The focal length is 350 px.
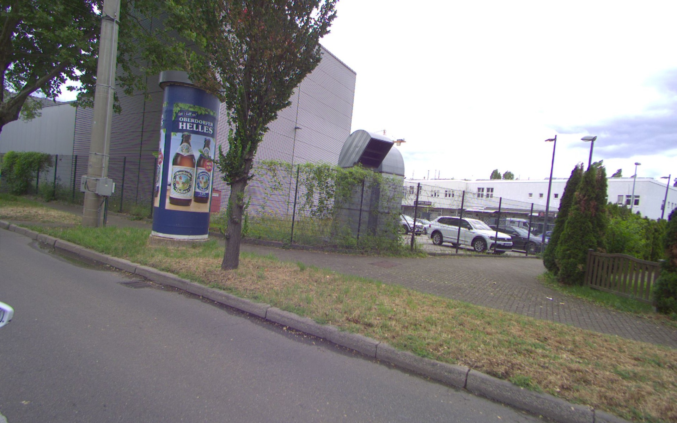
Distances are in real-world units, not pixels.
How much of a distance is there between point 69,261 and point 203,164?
4.05 meters

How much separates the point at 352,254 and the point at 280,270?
472cm

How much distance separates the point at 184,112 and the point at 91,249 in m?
3.74

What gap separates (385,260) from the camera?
1138 cm

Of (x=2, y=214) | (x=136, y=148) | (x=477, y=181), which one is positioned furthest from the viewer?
(x=477, y=181)

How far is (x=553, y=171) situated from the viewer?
697 inches

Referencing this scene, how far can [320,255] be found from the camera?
35.7 feet

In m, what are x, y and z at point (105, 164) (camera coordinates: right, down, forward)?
(-7.14, -1.65, 10.61)

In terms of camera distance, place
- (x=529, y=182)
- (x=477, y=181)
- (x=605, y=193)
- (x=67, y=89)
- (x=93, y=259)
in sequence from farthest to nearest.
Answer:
1. (x=477, y=181)
2. (x=529, y=182)
3. (x=67, y=89)
4. (x=605, y=193)
5. (x=93, y=259)

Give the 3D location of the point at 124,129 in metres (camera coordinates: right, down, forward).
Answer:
(-13.38, -5.46, 21.64)

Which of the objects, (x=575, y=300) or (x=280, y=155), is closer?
(x=575, y=300)

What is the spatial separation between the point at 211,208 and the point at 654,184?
216ft

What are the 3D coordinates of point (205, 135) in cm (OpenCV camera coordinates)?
(-340, -208, 875)

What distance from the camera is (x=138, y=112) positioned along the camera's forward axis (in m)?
21.0

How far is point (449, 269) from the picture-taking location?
11.0 meters

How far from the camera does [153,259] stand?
7141mm

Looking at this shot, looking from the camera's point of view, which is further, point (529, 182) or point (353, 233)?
point (529, 182)

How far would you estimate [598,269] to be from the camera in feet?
30.7

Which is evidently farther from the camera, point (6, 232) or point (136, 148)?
point (136, 148)

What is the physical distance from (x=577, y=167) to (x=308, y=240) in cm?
875

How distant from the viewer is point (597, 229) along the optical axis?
31.2ft

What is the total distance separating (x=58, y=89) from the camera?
16.1 m

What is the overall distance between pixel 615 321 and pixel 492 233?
1059cm
